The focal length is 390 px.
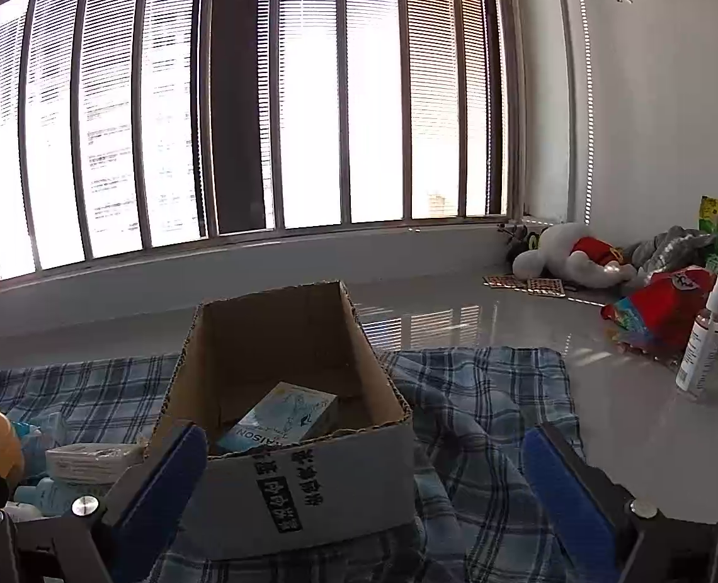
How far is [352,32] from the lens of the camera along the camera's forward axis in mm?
580

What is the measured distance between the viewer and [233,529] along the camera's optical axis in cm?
17.4

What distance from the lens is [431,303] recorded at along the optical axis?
58.1 centimetres

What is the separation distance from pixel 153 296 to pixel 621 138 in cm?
91.5

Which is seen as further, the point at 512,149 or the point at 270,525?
the point at 512,149

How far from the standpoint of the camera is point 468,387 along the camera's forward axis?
362mm

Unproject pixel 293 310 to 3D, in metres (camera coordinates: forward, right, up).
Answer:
(0.358, -0.061, -0.018)

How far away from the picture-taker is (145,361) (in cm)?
39.7

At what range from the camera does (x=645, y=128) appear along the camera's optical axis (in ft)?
1.749

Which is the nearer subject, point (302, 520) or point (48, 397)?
point (302, 520)

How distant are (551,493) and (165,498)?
9.4 centimetres

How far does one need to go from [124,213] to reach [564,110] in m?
0.913

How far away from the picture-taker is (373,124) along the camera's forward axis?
0.651 metres

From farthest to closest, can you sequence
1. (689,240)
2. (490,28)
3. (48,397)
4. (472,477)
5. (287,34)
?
(490,28) > (287,34) > (689,240) > (48,397) > (472,477)

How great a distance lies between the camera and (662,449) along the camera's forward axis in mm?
241

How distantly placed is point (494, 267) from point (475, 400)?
0.455 meters

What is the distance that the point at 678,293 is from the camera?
1.070 feet

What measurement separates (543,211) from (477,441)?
28.72 inches

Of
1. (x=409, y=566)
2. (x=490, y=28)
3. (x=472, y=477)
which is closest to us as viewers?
(x=409, y=566)

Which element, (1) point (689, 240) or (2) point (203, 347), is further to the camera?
(1) point (689, 240)

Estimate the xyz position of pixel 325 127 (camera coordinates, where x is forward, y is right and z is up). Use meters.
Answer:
(0.630, -0.057, 0.286)

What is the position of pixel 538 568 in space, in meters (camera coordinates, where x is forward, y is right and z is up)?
(0.163, 0.105, -0.158)

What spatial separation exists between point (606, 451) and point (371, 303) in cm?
40.0
